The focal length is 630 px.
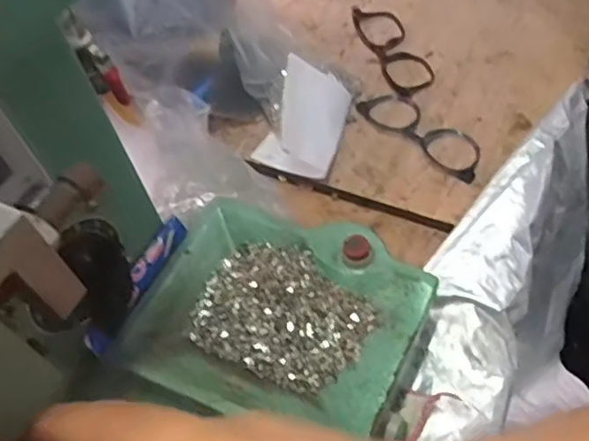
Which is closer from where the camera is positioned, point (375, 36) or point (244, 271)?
point (244, 271)

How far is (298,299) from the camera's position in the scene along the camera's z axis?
1.583 feet

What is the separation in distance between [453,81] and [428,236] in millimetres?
267

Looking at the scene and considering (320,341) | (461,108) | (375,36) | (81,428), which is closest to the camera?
(81,428)

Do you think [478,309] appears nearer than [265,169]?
Yes

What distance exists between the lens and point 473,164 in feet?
2.191

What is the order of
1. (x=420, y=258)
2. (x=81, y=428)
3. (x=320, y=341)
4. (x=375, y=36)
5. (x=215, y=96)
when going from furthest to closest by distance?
1. (x=375, y=36)
2. (x=215, y=96)
3. (x=420, y=258)
4. (x=320, y=341)
5. (x=81, y=428)

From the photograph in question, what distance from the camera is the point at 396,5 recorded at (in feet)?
2.971

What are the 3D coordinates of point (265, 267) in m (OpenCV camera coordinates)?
(-0.022, 0.038, 0.506)

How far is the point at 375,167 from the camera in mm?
674

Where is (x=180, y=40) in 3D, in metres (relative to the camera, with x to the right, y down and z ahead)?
(-0.105, -0.167, 0.607)

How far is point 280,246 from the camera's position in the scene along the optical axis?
516mm

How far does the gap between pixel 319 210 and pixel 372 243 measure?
153 mm

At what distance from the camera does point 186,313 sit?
49.5 cm

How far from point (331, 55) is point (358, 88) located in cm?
9.5

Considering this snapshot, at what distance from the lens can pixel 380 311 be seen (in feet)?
1.557

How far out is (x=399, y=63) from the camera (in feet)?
2.659

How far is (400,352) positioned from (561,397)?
1.927 ft

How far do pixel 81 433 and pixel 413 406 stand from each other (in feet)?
1.064

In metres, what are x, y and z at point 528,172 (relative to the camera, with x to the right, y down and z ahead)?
(0.237, -0.049, 0.623)

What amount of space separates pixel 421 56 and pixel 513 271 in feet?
1.224

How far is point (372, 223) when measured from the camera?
2.073 feet

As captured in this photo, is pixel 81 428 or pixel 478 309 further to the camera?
pixel 478 309
